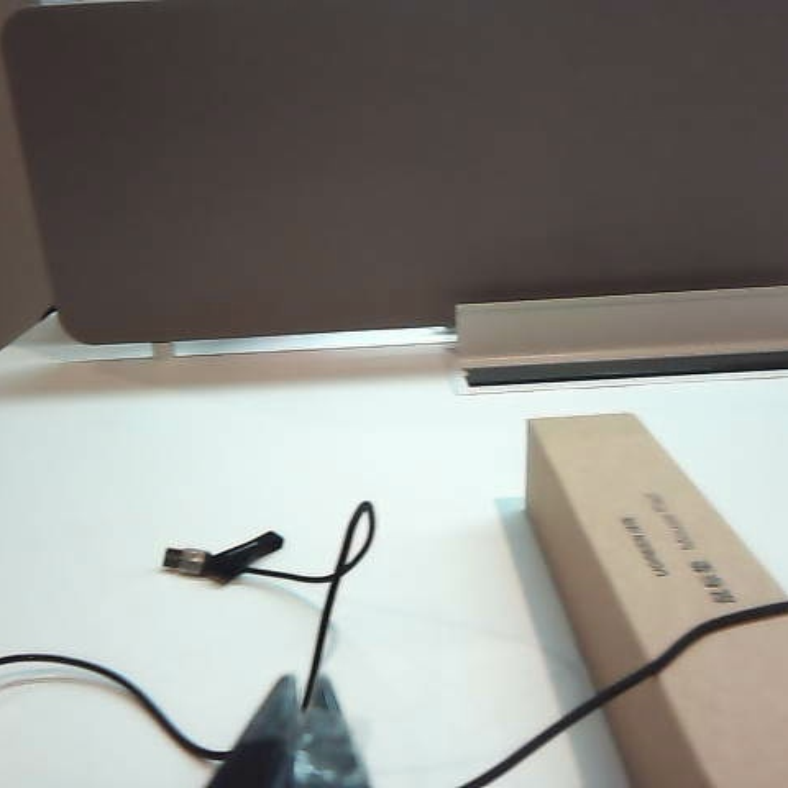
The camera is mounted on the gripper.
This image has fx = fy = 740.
> Say whether the arm needs to shift left or right to align with the box seen at (759, 706).
right
> How far away along the pointing direction is the box seen at (759, 706) from the gripper fingertips in cm?
9.9
